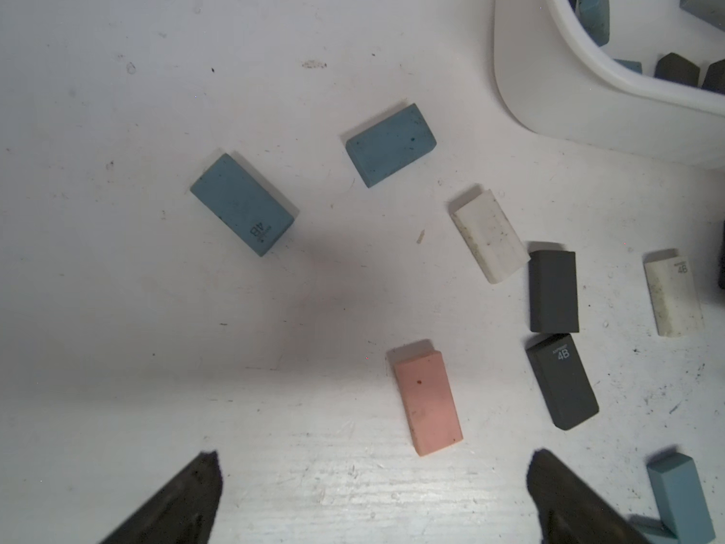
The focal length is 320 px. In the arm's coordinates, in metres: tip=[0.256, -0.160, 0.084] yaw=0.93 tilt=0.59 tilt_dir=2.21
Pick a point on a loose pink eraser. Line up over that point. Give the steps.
Loose pink eraser: pixel (427, 403)
Going straight down, the gripper lands at: (342, 400)
Offset right in the image ≈ 0.042 m
Offset up in the image ≈ -0.001 m
Image right, in the arm's axes = (cos(yaw), sin(yaw)) = (cos(0.93), sin(0.93)) = (0.598, 0.802)
Image up, in the arm's axes = (-sin(yaw), cos(yaw)) = (-0.802, 0.598)
Move = offset right * image right + offset up * image up = 0.042 * (0.598, 0.802) + (-0.001) * (-0.802, 0.598) = (0.026, 0.033) m
Target = tip + move = (0.256, -0.160) + (0.026, 0.033) = (0.282, -0.127) m
Length of the move = sqrt(0.026^2 + 0.033^2) = 0.042 m
Lined up before the move (within 0.02 m)? 0.042 >= 0.02, so no
